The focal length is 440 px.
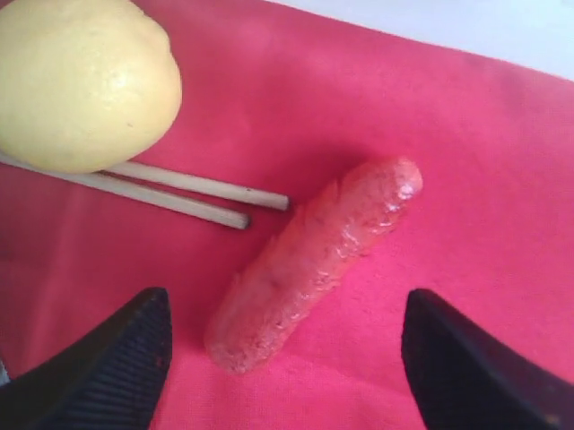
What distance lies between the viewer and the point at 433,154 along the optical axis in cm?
16.3

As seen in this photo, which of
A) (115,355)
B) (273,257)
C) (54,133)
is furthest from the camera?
(273,257)

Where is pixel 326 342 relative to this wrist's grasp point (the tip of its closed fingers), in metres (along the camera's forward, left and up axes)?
(0.048, -0.014, -0.021)

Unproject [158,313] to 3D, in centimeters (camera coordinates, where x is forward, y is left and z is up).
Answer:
(10.7, 3.1, -2.8)

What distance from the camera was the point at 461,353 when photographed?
0.087m

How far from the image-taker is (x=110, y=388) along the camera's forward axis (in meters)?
0.083

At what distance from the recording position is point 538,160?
160 millimetres

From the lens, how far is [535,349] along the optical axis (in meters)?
0.165

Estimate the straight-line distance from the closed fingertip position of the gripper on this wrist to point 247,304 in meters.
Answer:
0.030

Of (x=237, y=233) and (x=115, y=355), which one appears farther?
(x=237, y=233)

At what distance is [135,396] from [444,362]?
0.066 m

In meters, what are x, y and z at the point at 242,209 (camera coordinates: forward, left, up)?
(0.169, 0.016, -0.004)

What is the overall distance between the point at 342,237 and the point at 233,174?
0.050m

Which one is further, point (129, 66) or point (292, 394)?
point (292, 394)

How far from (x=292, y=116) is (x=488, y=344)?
104 mm

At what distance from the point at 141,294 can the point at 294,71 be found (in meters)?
0.097

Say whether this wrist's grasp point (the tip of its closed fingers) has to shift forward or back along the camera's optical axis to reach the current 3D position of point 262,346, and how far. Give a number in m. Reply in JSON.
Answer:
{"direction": "forward", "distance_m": 0.026}

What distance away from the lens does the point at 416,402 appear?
111 millimetres

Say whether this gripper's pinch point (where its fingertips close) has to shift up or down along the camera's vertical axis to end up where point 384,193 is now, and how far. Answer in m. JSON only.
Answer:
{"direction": "up", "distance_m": 0.035}

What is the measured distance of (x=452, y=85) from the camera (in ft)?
0.527

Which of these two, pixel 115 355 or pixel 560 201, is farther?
pixel 560 201

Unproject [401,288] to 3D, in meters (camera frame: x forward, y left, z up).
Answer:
(0.167, -0.044, -0.034)

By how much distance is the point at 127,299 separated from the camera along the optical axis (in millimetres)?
171

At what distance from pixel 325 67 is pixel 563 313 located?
0.126 m

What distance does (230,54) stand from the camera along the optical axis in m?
0.164

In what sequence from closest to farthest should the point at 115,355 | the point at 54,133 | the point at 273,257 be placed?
the point at 115,355
the point at 54,133
the point at 273,257

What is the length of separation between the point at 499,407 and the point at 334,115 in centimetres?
11.3
